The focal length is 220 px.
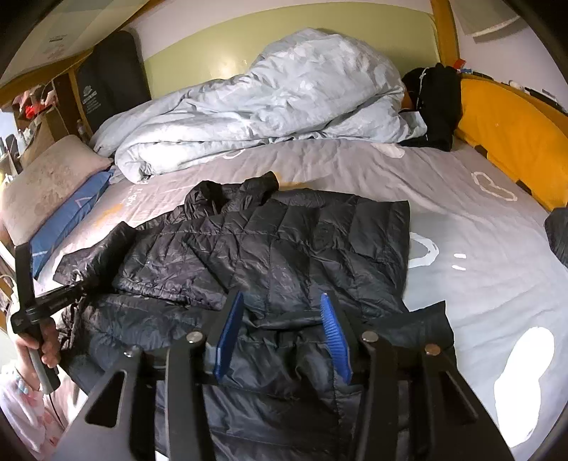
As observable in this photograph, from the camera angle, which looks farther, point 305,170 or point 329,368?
point 305,170

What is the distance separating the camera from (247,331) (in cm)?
18.1

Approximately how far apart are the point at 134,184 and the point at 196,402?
0.865 m

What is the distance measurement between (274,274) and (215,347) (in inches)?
6.36

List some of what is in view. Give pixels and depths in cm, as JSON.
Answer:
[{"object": "bed", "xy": [462, 213], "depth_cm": 26.2}, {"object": "black puffer jacket", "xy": [284, 241], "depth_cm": 25.9}]

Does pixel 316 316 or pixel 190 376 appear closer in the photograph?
pixel 190 376

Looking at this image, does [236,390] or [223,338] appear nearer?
[223,338]

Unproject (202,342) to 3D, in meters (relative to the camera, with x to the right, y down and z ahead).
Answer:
(-0.031, 0.040, 0.074)

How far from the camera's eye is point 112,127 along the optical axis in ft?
2.130

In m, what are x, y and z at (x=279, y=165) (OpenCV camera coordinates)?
(-0.007, -0.175, 0.500)

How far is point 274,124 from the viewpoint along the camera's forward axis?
53.4 cm

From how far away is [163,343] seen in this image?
16.5cm

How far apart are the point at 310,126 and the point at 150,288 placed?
533 millimetres

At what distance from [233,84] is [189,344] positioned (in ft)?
2.448

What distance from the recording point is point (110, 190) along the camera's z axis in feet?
2.403

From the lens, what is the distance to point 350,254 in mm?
224

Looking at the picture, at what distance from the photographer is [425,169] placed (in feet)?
1.233

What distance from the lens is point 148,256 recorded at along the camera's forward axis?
31.2 cm
